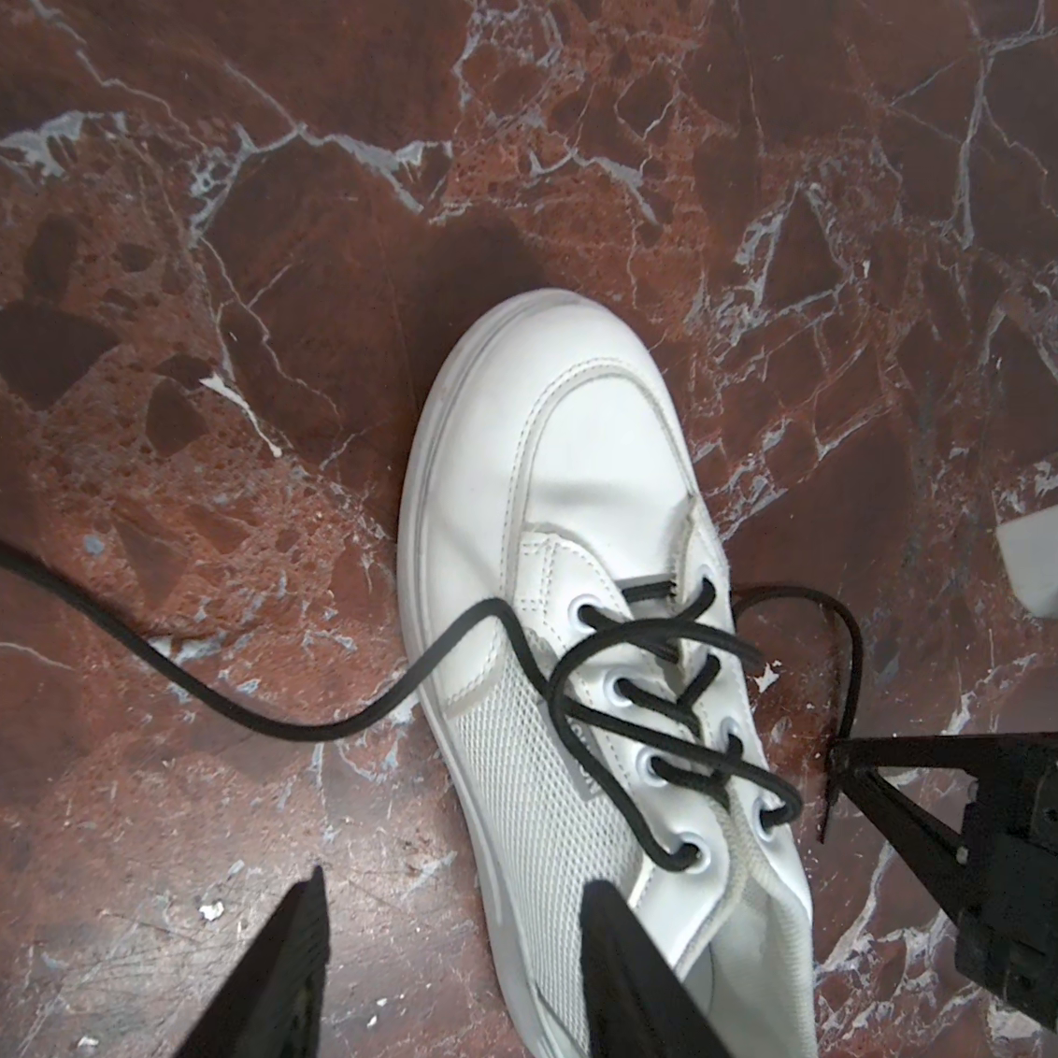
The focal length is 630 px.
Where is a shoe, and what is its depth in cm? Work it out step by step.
Pixel: (552, 507)
Opposite edges: (448, 768), (744, 685)
Size in pixels = sqrt((744 - 448)^2 + (768 - 685)^2) = 307 px
Actual size: about 8.5 cm
Distance = focal length * actual size / size in pixels = 630 * 8.5 / 307 = 17.4 cm
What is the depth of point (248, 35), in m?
0.168
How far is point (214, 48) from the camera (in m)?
0.165
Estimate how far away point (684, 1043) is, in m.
0.063
